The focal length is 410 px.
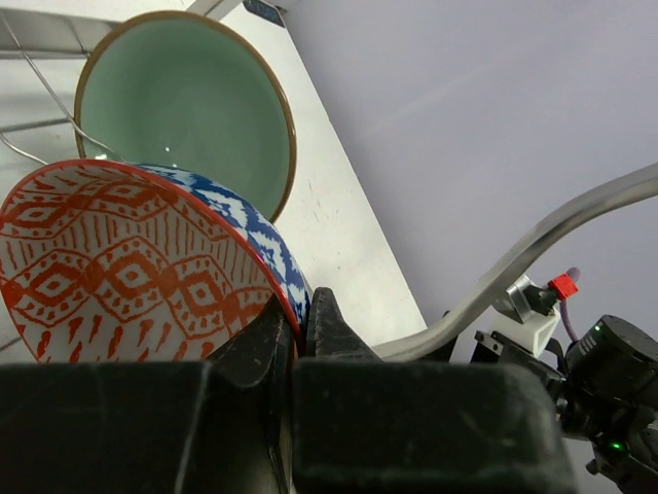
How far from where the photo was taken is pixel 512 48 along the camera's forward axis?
563mm

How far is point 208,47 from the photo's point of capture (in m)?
0.199

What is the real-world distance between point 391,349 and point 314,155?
333 mm

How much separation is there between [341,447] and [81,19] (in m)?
0.340

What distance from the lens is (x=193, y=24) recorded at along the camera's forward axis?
7.37 inches

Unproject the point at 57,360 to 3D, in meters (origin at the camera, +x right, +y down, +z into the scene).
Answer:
(-0.102, 0.042, 0.153)

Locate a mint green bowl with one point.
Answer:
[185, 103]

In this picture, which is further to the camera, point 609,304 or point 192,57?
point 609,304

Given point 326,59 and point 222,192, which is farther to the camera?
point 326,59

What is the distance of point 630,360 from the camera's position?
0.327 metres

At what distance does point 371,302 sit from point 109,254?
16.36 inches

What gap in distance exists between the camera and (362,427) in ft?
0.101

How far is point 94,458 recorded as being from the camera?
29 millimetres

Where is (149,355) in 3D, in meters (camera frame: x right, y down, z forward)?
(-0.070, 0.043, 0.165)

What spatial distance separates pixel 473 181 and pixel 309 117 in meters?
0.271

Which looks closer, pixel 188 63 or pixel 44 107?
pixel 188 63

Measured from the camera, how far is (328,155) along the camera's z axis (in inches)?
23.39

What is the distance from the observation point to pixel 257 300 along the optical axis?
15.2cm
